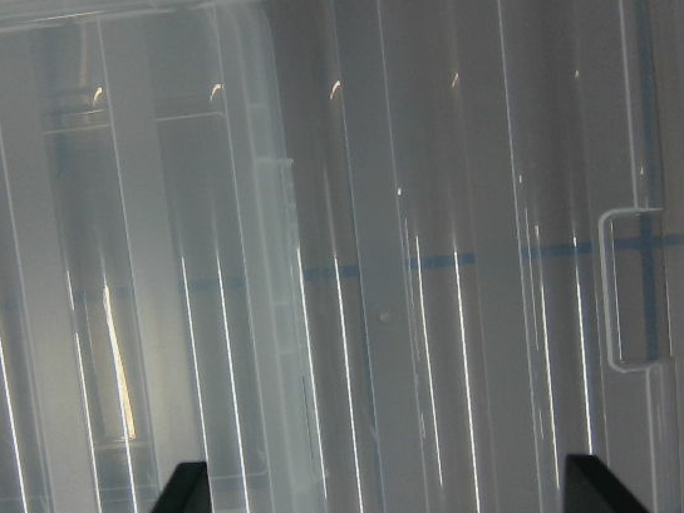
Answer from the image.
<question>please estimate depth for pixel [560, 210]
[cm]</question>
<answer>31.1 cm from the camera.</answer>
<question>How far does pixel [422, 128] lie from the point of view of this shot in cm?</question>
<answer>Roughly 31.0 cm.</answer>
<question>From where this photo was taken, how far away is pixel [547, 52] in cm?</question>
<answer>30.4 cm or so.</answer>
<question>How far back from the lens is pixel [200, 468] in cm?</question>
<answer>Estimated at 13.8 cm.</answer>
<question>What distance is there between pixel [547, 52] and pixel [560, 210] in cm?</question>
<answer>Approximately 8.2 cm.</answer>
